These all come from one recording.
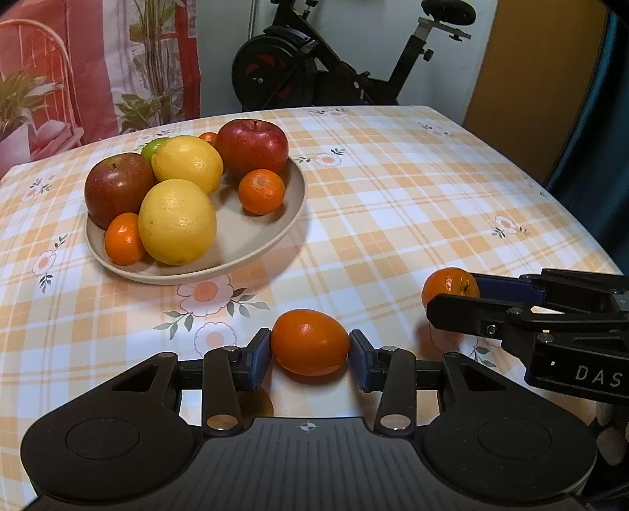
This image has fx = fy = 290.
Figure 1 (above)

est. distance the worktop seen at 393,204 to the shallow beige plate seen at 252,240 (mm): 141
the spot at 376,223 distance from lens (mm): 252
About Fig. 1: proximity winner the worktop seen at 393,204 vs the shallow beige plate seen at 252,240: shallow beige plate
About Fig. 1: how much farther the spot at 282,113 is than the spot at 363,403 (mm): 260
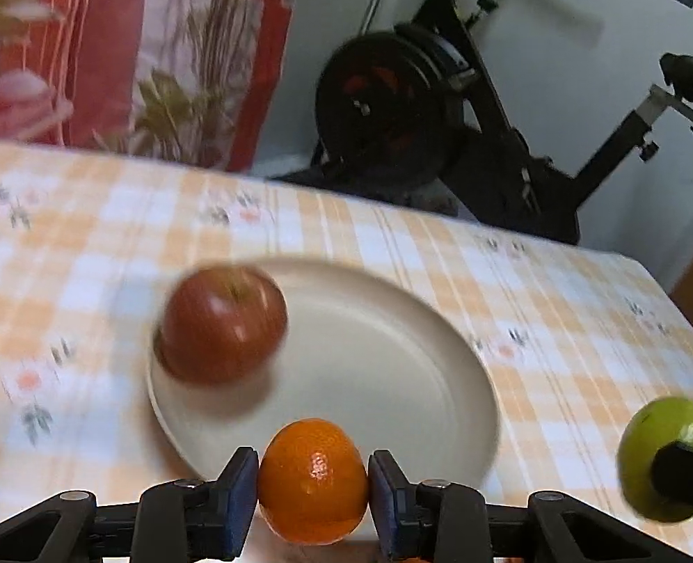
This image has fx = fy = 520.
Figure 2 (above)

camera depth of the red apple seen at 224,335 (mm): 237
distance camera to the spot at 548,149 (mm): 1412
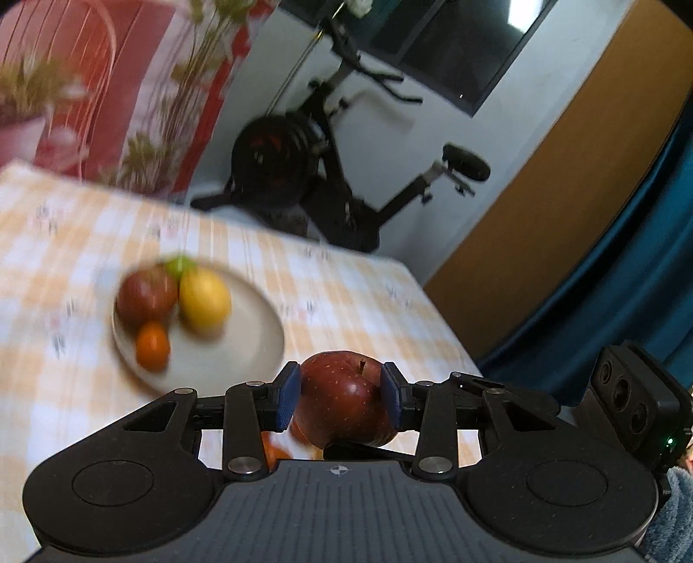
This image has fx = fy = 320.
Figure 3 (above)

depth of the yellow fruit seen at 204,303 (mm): 301
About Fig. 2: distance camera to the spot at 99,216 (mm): 365
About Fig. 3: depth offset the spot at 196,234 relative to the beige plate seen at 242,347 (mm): 109
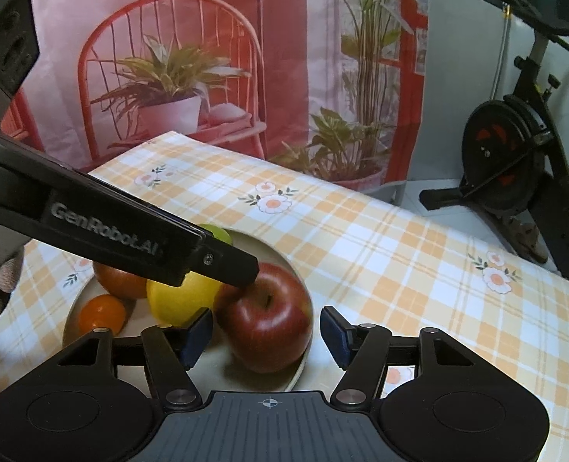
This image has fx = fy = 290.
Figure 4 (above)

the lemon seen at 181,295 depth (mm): 172
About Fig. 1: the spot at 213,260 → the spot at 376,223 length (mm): 141
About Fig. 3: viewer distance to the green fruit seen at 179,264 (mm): 320
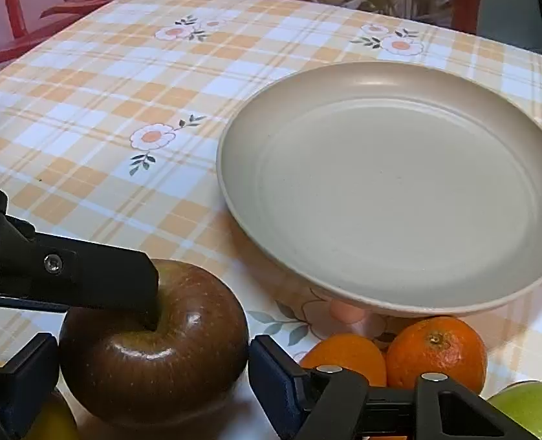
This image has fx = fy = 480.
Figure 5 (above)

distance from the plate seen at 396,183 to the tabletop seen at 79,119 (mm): 231
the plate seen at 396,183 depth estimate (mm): 260
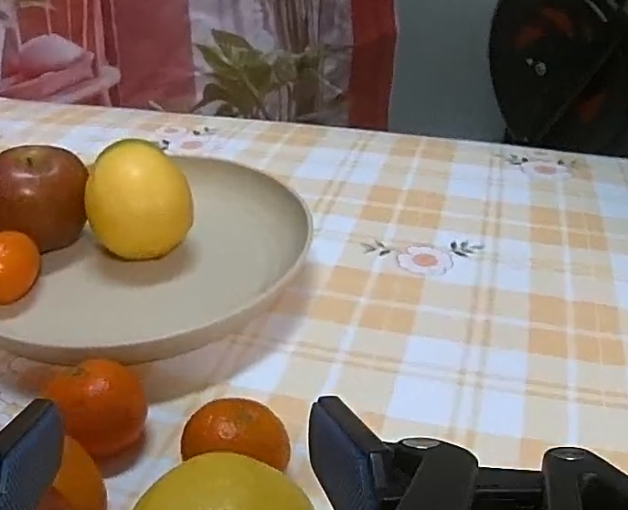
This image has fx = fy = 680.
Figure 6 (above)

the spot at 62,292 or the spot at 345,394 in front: spot at 345,394
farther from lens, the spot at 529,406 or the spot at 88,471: spot at 529,406
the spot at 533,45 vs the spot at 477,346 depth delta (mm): 1075
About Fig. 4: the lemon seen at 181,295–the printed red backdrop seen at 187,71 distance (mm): 530
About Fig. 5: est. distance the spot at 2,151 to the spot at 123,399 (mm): 273
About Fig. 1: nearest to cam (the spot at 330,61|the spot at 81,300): spot at 81,300
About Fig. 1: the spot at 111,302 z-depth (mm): 177
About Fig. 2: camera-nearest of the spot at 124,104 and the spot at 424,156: spot at 124,104
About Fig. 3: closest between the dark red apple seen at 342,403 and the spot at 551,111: dark red apple seen at 342,403
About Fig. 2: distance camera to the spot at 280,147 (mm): 1639
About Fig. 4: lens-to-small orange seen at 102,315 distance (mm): 179
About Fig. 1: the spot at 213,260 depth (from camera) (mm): 207
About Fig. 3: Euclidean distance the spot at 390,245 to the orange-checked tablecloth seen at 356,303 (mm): 1107
